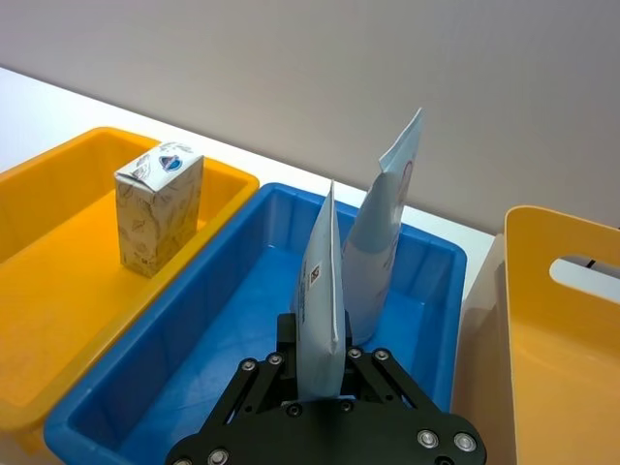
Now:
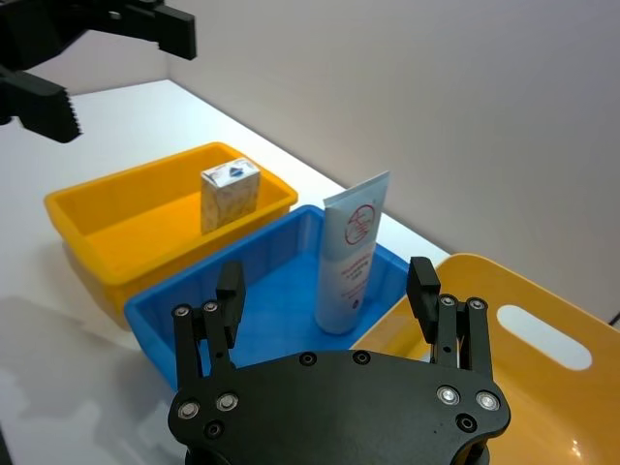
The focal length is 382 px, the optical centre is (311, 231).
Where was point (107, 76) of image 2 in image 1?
out of view
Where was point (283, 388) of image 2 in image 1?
on the gripper
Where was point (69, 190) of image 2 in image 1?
out of view
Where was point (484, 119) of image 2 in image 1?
out of view
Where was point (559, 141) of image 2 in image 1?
out of view
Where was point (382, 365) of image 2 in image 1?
on the gripper
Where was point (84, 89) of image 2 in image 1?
out of view
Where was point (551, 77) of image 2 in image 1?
out of view
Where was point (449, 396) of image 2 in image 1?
on the gripper
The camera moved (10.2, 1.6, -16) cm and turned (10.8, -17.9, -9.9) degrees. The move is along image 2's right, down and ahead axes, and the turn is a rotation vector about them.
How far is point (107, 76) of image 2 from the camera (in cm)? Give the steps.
In image 1: out of view, so can't triangulate
Depth ~ 78.4 cm
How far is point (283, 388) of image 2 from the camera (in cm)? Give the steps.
In image 1: it moves with the camera, so can't triangulate
Depth ~ 11.1 cm
